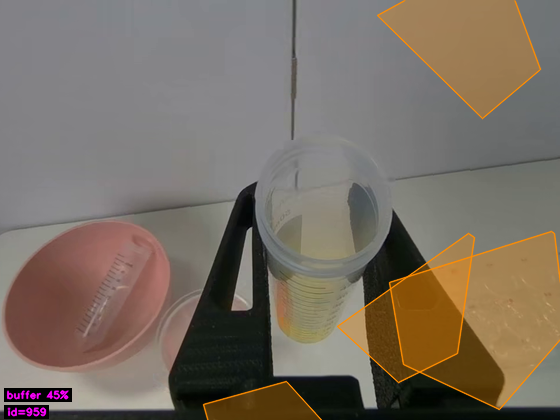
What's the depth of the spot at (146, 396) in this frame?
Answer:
I'd estimate 364 mm.
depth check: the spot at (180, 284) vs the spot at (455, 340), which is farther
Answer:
Looks like the spot at (180, 284).
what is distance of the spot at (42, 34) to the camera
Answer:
The spot at (42, 34) sits about 297 mm away.
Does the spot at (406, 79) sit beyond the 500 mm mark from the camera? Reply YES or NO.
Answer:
NO
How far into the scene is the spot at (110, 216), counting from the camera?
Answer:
Close to 485 mm.
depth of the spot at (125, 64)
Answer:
It's about 327 mm away.
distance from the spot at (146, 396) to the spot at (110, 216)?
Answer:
approx 229 mm
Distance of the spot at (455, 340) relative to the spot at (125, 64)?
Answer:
Roughly 343 mm in a straight line.
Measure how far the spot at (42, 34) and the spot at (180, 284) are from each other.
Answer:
About 273 mm, straight-line.
